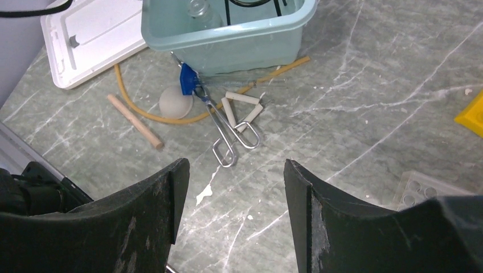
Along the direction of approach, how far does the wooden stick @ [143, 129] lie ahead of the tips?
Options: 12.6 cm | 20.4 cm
20.4 cm
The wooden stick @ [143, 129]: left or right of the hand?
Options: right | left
left
